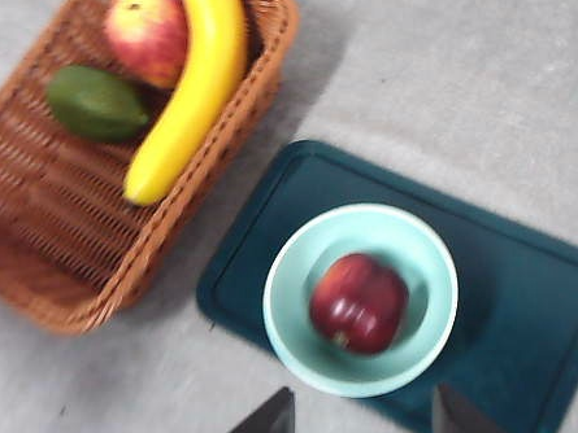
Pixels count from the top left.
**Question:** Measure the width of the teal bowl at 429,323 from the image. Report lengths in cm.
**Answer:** Approximately 11.9cm.

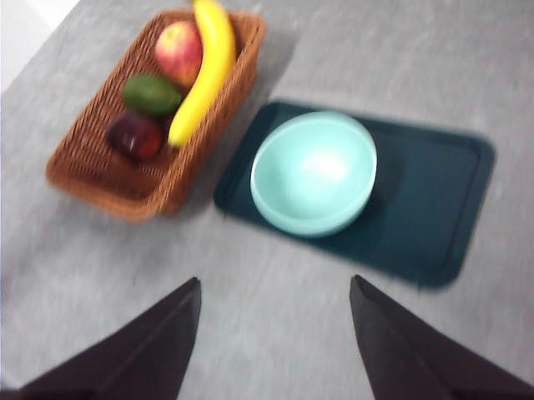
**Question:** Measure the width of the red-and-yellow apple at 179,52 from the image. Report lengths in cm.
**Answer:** Approximately 6.3cm.

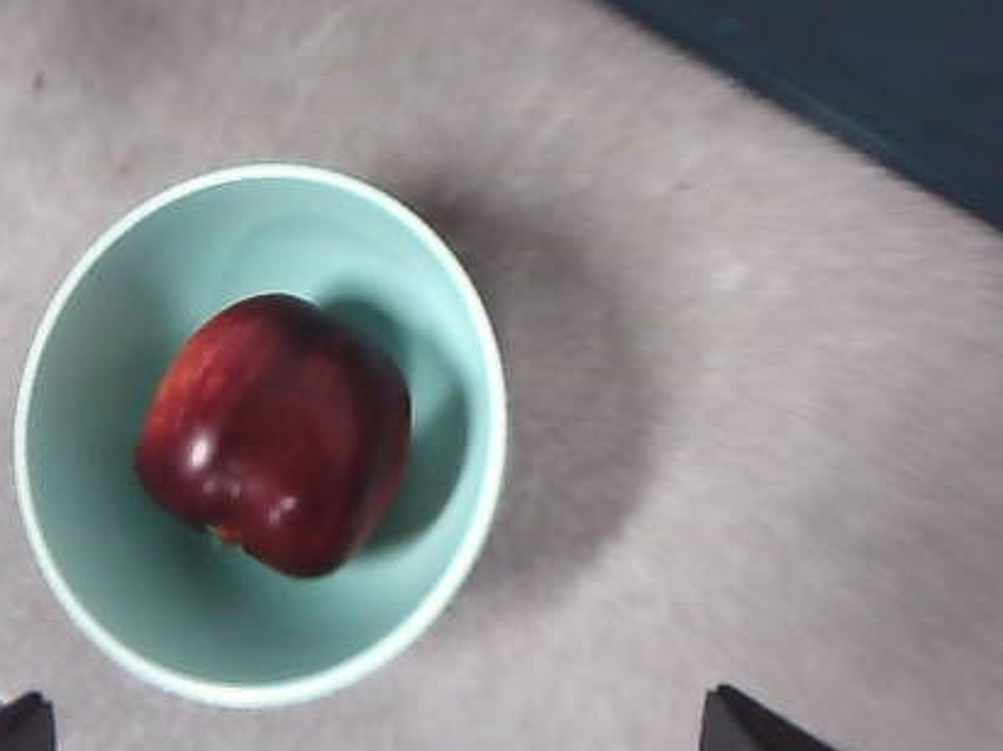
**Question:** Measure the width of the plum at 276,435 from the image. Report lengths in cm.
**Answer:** Approximately 6.2cm.

